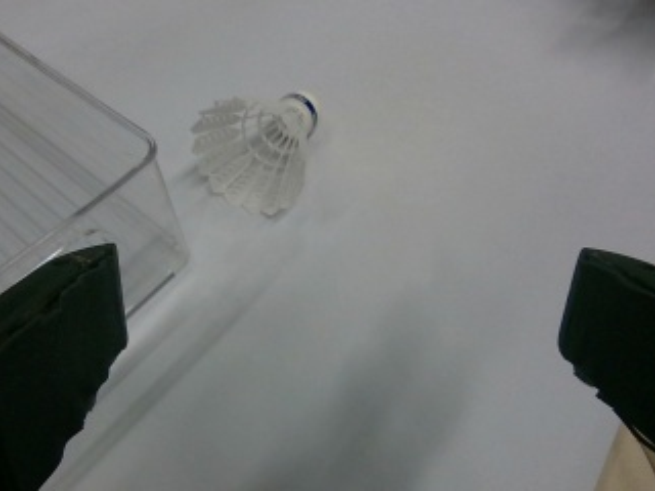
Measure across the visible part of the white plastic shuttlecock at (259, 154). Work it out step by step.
Physical size ≈ 6.4 cm
Edge pixels: (195, 154), (303, 154)
Size in the image = 303 − 195 = 108 px
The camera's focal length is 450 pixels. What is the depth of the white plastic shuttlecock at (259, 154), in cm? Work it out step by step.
Distance from the camera = focal length × physical size / size in the image = 450 × 6.4 / 108 = 26.7 cm
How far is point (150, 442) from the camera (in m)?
0.18
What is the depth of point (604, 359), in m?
0.08
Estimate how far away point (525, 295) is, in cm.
21.9
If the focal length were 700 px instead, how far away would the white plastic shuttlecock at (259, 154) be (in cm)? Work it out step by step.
Distance from the camera = focal length × physical size / size in the image = 700 × 6.4 / 108 = 41.5 cm
